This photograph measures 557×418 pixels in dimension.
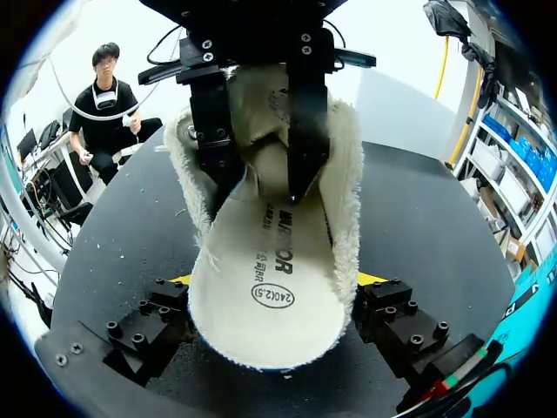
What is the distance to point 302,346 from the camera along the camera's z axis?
56 millimetres

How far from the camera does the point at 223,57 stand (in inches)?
2.53

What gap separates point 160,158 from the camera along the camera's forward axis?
0.740ft

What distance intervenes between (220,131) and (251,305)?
88mm

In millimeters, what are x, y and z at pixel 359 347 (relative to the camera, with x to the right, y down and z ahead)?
(53, 94, 86)

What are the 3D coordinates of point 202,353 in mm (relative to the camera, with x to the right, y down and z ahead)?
(-48, 91, 79)

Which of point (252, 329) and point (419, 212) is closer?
point (252, 329)

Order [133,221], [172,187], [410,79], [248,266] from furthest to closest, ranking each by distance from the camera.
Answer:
[410,79] > [172,187] > [133,221] > [248,266]

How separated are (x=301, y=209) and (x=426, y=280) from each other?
0.14 m

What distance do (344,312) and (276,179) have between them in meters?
0.09

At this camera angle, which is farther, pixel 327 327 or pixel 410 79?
pixel 410 79

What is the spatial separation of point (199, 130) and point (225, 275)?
0.254ft

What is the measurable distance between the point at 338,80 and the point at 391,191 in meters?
0.27

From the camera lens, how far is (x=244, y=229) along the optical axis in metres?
0.10

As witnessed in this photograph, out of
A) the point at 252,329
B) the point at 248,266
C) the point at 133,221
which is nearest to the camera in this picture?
the point at 252,329

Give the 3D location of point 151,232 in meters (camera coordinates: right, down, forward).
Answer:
(-0.116, 0.023, 0.137)

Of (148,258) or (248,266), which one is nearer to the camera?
(248,266)

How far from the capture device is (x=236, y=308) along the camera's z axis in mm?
66

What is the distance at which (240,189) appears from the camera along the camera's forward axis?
0.12 metres

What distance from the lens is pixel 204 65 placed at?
2.58 inches

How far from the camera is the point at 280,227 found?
0.11 m

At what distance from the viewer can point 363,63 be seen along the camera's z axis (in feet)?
0.24

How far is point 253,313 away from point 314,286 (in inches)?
1.19
